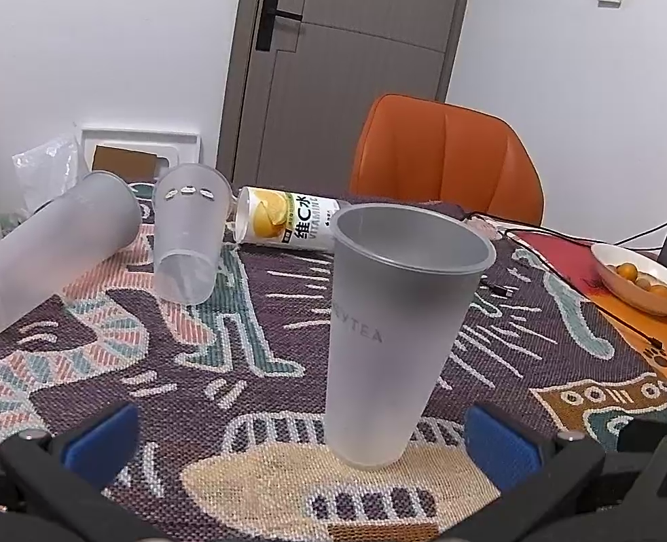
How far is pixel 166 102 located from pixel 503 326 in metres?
1.57

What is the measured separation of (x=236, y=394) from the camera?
32.6cm

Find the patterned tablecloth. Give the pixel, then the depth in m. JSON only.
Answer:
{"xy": [185, 387], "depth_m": 0.321}

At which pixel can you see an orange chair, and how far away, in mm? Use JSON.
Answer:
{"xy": [445, 156], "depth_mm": 1064}

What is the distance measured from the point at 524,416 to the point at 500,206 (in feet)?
2.55

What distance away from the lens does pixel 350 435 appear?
27.6 centimetres

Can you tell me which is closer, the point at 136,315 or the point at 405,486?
the point at 405,486

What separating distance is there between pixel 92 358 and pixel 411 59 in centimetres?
181.6

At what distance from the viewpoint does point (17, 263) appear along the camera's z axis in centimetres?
32.6

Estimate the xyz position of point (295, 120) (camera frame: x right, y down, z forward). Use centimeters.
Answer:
(-13.9, -56.3, 183.1)

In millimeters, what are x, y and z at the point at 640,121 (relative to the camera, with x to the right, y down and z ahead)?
(752, -366, 1027)

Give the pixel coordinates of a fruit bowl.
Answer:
[642,276]

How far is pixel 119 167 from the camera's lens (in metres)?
1.69

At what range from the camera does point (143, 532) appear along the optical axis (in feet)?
0.20

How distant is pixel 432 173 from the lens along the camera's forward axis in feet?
3.45

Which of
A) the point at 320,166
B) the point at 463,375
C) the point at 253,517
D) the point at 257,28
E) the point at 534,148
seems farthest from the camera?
the point at 320,166

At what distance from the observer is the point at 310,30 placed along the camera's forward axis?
1.69 m

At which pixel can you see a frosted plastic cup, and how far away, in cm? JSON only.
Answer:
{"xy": [394, 334], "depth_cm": 23.4}

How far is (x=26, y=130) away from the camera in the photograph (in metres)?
1.56

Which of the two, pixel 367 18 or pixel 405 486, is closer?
pixel 405 486

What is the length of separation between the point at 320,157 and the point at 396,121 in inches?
38.14
